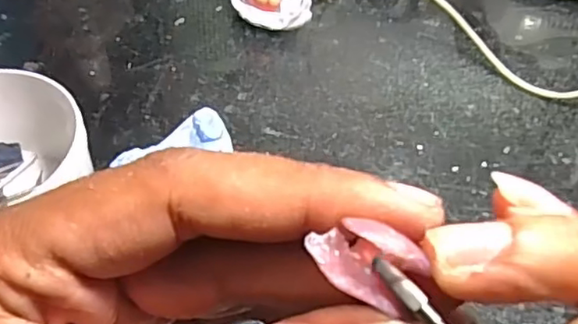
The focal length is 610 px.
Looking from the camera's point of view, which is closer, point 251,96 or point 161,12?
point 251,96

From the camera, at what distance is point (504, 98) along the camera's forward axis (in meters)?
0.383

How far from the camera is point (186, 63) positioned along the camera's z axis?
39.0cm

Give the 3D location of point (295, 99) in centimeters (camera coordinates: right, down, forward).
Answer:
(0.3, -3.9, 37.3)

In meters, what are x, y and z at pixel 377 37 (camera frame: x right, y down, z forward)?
(0.061, -0.086, 0.417)

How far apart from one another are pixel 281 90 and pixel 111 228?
275 mm

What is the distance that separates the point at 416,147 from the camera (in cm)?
35.1

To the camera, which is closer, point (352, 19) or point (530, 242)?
point (530, 242)

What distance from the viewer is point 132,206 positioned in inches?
4.30

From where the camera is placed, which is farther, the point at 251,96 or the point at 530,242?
the point at 251,96

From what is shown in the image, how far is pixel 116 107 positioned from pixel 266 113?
90mm

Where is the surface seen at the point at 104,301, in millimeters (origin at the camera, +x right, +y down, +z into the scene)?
(-36, 27, 119)

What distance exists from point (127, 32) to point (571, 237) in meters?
0.355

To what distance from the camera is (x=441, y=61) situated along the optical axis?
403 mm

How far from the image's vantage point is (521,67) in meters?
0.400

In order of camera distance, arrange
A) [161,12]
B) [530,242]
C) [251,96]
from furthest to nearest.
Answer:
1. [161,12]
2. [251,96]
3. [530,242]

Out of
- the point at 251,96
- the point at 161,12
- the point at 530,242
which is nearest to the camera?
the point at 530,242

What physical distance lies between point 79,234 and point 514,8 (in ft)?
1.384

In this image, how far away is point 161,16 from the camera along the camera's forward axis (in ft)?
1.387

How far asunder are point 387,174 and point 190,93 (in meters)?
0.128

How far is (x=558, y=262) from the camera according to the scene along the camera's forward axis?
105mm

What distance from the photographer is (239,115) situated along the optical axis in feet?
1.183

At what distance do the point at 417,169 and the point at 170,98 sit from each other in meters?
0.151
